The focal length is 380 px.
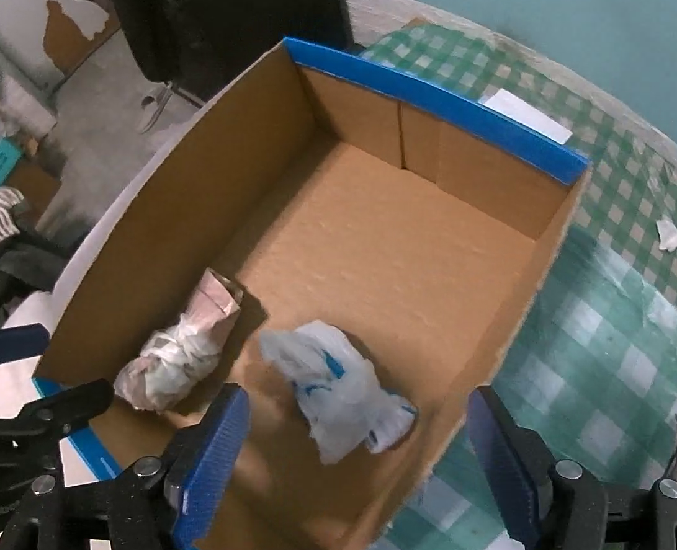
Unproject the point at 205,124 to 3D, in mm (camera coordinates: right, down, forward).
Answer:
(-90, -101, 232)

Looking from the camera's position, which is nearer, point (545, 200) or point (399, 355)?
point (545, 200)

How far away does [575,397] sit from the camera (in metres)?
0.228

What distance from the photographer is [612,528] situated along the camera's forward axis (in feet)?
0.182

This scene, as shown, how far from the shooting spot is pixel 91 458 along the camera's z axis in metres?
0.171

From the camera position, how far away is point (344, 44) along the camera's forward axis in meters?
1.087

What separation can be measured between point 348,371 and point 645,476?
25.1 centimetres

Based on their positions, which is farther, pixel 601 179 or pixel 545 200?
pixel 601 179

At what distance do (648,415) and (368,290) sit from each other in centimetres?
24.8

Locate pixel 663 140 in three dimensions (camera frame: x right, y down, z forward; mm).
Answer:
(689, -304, 560)

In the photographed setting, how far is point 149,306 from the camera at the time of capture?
0.898 ft

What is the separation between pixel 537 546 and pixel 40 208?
203.6 cm

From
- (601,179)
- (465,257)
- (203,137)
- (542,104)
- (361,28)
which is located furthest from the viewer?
(361,28)

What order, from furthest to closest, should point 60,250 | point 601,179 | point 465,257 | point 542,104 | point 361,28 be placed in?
1. point 361,28
2. point 60,250
3. point 542,104
4. point 601,179
5. point 465,257

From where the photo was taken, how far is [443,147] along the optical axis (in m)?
0.245

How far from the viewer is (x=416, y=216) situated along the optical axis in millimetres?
293

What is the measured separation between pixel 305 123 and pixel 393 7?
0.836 meters

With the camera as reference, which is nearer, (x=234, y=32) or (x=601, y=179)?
(x=601, y=179)

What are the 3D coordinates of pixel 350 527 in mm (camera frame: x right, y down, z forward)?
(7, 174, 223)

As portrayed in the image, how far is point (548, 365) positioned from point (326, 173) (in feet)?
0.773

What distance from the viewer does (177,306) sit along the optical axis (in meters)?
0.302

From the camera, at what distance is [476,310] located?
261mm
